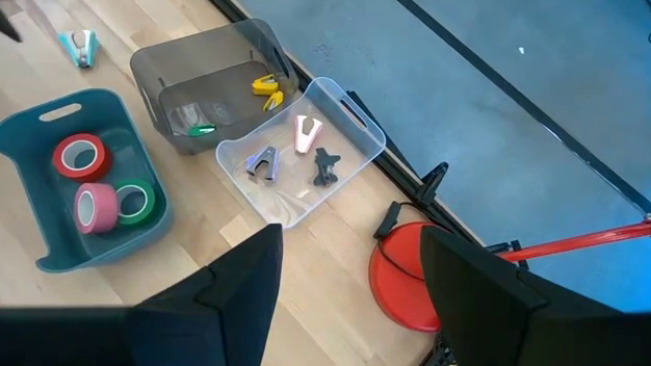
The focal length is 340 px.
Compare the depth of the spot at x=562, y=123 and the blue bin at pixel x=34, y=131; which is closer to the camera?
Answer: The blue bin at pixel x=34, y=131 is the nearer one.
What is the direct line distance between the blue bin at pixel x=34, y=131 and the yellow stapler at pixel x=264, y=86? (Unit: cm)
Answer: approx 30 centimeters
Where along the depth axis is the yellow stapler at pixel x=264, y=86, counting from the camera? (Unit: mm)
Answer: I'd say 526 millimeters.
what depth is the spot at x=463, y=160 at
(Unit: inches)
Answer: I'd say 62 inches.
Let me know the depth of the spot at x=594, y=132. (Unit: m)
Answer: Approximately 1.76 meters.
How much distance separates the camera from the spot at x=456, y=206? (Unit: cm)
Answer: The spot at x=456, y=206 sits about 148 centimeters away.
